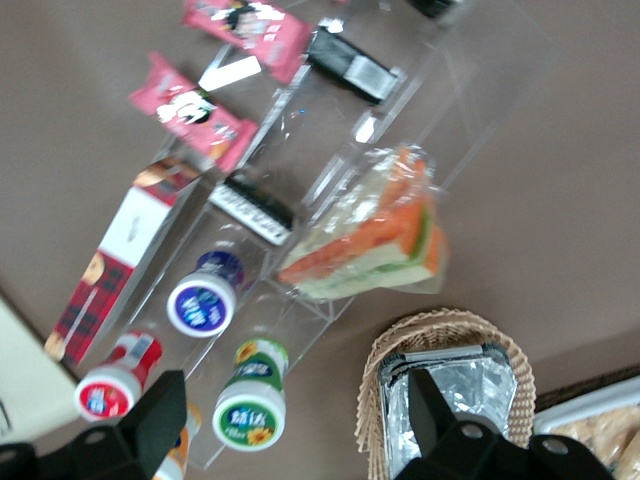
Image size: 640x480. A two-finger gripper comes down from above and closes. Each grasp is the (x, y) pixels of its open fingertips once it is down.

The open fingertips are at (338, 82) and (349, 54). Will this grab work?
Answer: No

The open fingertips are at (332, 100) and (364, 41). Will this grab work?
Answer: Yes

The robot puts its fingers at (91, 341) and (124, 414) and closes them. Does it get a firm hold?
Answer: Yes

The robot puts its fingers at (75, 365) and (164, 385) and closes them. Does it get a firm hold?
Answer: Yes

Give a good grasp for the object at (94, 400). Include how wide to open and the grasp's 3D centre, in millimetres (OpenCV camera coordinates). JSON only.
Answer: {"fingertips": [[95, 350], [135, 399]], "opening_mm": 66, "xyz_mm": [-209, 135, 383]}

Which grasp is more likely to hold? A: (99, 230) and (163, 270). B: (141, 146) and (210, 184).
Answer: A

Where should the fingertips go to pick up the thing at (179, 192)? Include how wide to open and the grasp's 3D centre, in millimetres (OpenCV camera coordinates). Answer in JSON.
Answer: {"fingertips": [[91, 248], [154, 283]], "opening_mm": 73, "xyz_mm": [-214, 28, 408]}

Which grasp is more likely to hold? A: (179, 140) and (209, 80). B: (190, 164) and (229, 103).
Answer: A

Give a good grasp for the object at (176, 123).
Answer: [[182, 142], [219, 87]]

